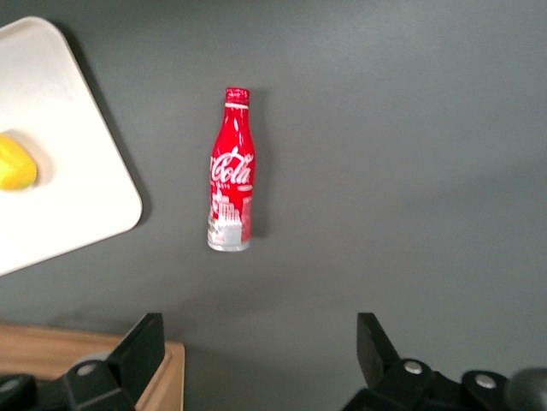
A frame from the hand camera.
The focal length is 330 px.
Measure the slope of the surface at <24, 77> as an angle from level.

0 deg

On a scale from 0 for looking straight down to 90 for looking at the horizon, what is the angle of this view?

14 deg

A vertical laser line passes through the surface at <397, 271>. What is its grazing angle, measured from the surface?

90 deg

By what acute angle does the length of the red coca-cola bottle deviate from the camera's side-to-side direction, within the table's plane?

86 deg

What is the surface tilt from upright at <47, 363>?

0 deg

